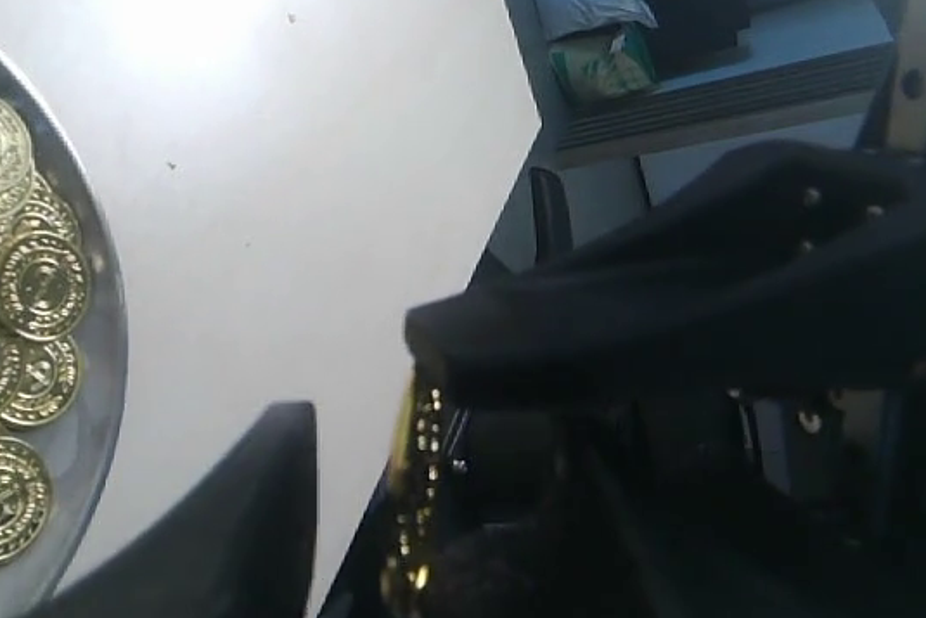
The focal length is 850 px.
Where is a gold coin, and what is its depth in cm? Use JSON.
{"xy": [40, 283], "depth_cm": 26.5}
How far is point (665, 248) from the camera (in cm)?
13.7
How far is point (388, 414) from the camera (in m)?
0.470
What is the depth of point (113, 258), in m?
0.297
